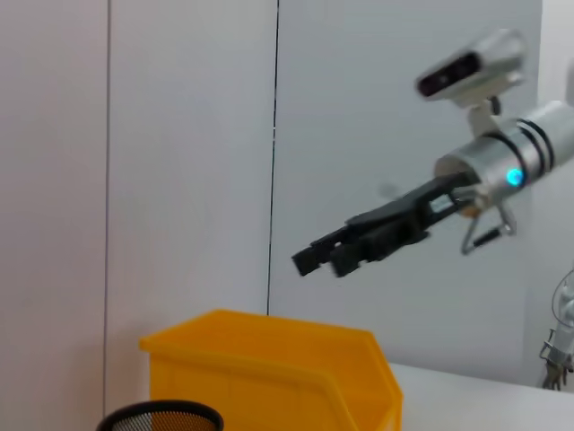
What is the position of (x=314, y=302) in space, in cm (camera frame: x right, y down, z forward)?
(5.6, 14.1, 91.4)

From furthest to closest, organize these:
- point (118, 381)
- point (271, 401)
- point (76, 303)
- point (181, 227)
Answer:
point (181, 227) → point (118, 381) → point (76, 303) → point (271, 401)

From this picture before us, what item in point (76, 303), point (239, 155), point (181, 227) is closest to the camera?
point (76, 303)

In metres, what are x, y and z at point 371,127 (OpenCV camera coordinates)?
(0.143, -0.144, 0.865)

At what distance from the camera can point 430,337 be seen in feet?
2.78

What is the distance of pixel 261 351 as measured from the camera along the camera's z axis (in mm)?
589

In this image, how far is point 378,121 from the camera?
0.86 m

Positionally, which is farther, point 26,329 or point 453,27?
point 453,27

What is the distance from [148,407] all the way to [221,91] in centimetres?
47.0

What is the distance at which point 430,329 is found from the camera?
846 mm

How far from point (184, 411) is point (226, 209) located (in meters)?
0.41

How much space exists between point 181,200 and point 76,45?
0.23 metres

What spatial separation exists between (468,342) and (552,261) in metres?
1.43

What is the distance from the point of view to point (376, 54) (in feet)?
2.81

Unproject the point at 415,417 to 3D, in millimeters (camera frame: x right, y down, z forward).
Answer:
(155, 231, 636)

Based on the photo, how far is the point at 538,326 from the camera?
2.08m

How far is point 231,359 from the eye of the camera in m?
0.46

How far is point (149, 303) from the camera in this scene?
63.3cm

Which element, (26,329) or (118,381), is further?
(118,381)

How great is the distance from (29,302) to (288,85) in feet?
1.87

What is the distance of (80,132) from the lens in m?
0.52

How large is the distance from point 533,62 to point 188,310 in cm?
58.8

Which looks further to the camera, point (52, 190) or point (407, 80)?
point (407, 80)
